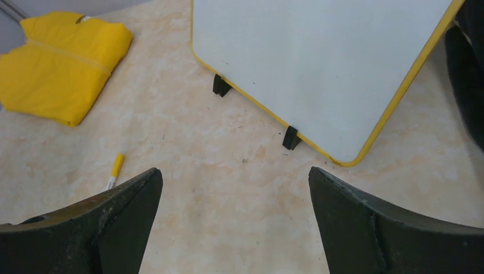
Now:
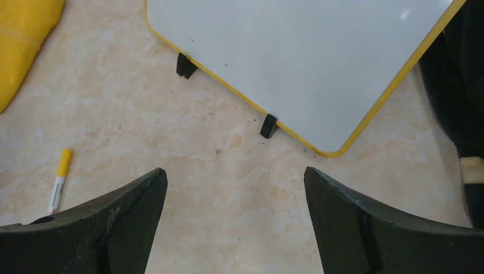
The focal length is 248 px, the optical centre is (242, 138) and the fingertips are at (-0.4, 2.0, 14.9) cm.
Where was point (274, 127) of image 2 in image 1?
[295, 138]
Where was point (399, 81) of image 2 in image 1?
[404, 90]
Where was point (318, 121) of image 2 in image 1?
[333, 131]
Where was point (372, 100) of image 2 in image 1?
[380, 108]
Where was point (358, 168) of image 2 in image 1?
[380, 182]
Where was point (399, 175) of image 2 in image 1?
[425, 190]
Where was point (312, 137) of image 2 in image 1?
[329, 146]
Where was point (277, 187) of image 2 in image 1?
[297, 196]
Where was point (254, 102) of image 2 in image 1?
[277, 115]
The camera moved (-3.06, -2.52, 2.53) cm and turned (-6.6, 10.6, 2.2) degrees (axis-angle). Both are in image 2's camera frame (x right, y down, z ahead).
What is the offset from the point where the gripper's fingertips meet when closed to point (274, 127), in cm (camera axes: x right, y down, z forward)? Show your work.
Same point in image 1: (295, 138)
Lens distortion: small
With the camera's turn undone = (295, 138) rotated by (6.6, -10.6, -2.2) degrees = (248, 108)
Disparity in x = 248 − 274 = -26 px
Pixels from centre = 248 − 242 = 6 px
Depth = (focal length × move right − pixels from centre × move ahead) ÷ disparity = (248 × (-3.06) − 6 × 2.53) ÷ (-26) = (-758.88 − 15.18) ÷ (-26) = -774.06 ÷ (-26) = 29.8 cm
Right of the camera = (x − centre x) × depth ÷ focal length = (274 − 242) × 29.8 ÷ 248 = 3.8 cm
Down from the camera = (y − centre y) × depth ÷ focal length = (127 − 138) × 29.8 ÷ 248 = -1.3 cm
Offset = (right, down, depth) − fingertips = (3.8, -1.3, 29.8) − (-0.4, 2.0, 14.9) = (4.2, -3.3, 14.9) cm
Between the fingers? no
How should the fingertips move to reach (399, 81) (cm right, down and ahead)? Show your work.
Same point in image 1: (404, 90)
Lens distortion: small
With the camera's turn undone = (404, 90) rotated by (6.6, -10.6, -2.2) degrees = (346, 61)
Disparity in x = 346 − 399 = -53 px
Pixels from centre = 346 − 242 = 104 px
Depth = (focal length × move right − pixels from centre × move ahead) ÷ disparity = (248 × (-3.06) − 104 × 2.53) ÷ (-53) = (-758.88 − 263.12) ÷ (-53) = -1022 ÷ (-53) = 19.3 cm
Right of the camera ≈ 12.5 cm
Down from the camera ≈ -4.5 cm
Offset = (right, down, depth) − fingertips = (12.5, -4.5, 19.3) − (-0.4, 2.0, 14.9) = (12.9, -6.5, 4.4) cm
Between the fingers? no
